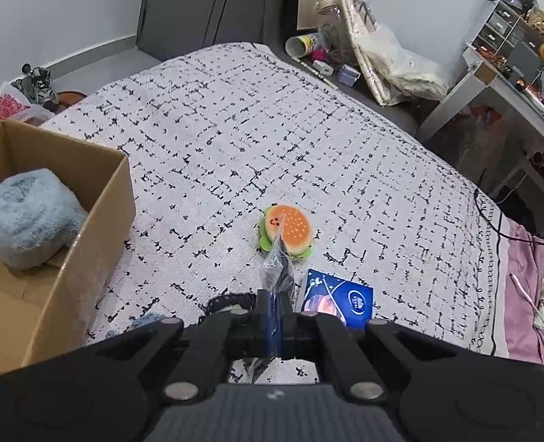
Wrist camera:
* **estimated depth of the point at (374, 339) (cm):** 8.3
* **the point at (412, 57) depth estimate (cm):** 77.2
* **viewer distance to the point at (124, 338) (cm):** 7.9
